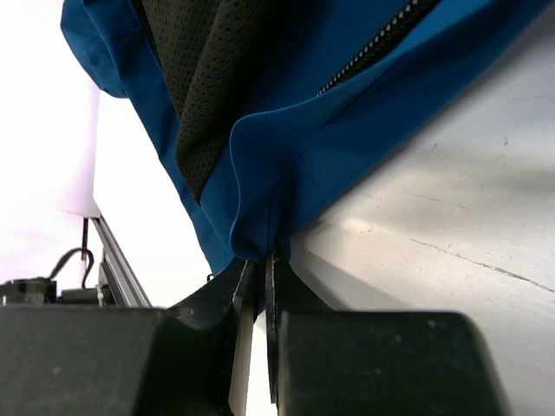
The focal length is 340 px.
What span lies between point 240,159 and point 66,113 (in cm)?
69.8

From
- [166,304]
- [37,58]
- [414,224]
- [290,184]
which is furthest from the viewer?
[37,58]

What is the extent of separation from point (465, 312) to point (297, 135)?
7.7 cm

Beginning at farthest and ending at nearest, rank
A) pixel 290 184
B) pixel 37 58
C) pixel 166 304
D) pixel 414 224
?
pixel 37 58, pixel 166 304, pixel 290 184, pixel 414 224

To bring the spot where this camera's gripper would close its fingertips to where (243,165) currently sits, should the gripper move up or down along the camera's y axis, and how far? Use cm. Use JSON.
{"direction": "up", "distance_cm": 3.4}

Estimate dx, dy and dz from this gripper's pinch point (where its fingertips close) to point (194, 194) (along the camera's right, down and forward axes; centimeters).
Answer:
(-3.7, -2.6, 2.6)

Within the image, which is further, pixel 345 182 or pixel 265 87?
pixel 265 87

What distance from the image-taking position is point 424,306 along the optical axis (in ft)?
0.336

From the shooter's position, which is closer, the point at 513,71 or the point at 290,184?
the point at 513,71

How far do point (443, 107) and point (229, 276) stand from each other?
0.265 ft

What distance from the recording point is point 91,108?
686mm

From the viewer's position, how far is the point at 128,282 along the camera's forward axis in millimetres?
415

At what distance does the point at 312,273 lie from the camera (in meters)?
0.144

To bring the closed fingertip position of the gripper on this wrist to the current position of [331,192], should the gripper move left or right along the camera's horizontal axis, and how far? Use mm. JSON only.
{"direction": "right", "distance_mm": 26}

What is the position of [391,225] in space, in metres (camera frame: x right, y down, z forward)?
(0.038, 0.004, 0.113)

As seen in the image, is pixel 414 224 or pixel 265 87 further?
pixel 265 87

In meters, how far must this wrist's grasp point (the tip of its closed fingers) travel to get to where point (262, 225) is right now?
0.018

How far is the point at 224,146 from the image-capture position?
0.162 m

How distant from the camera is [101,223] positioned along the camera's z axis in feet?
2.198

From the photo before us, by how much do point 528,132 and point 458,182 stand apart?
0.066ft

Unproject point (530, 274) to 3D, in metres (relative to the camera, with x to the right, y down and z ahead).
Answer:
(0.061, 0.015, 0.081)

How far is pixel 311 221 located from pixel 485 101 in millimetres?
76

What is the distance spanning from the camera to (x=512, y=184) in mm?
84

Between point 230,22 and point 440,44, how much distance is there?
0.249 feet

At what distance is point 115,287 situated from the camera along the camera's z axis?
46.9cm

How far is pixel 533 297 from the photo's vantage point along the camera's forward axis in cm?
8.0

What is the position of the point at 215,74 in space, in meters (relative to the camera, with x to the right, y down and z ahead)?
(-0.026, -0.057, 0.140)
